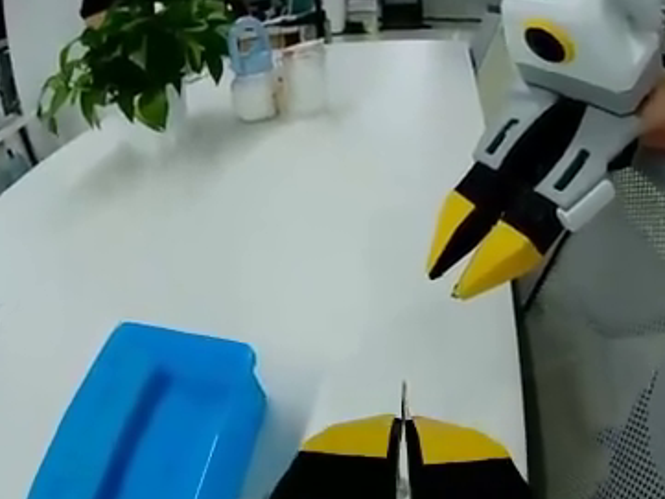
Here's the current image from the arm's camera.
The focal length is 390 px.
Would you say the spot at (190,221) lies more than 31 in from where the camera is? no
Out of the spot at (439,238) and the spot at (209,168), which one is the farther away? The spot at (209,168), I'd say.
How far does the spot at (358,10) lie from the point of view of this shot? Approximately 208.6 in.
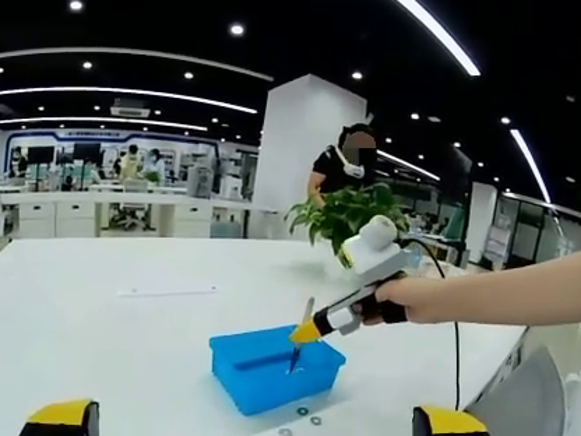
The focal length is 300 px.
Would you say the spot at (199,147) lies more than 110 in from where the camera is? yes
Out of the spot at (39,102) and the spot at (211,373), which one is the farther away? The spot at (39,102), I'd say.
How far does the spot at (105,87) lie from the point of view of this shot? Approximately 150.6 in.
